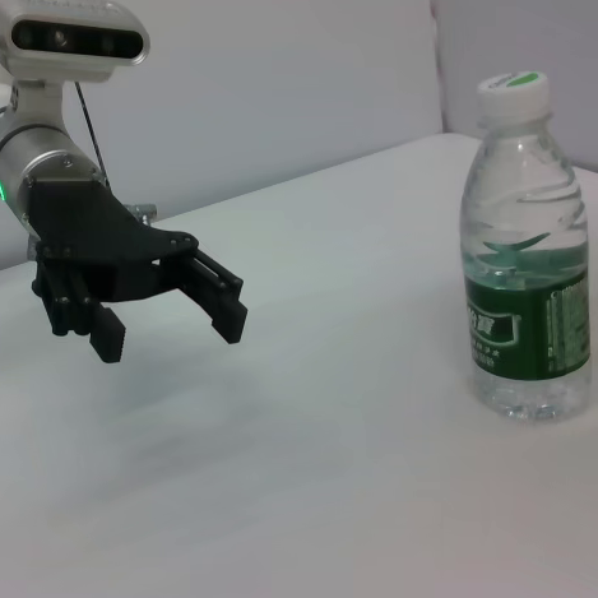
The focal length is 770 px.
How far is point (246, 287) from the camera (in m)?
0.66
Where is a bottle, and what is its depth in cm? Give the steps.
Position in the image: (523, 221)
Edges: (520, 74), (528, 420)
Apparent size = sqrt((528 - 520)**2 + (420 - 74)**2) = 346 px
True size ~ 18.2 cm
Distance from the camera = focal length * true size / apparent size = 770 * 18.2 / 346 = 40.5 cm
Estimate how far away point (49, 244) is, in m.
0.40
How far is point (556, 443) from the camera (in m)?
0.40
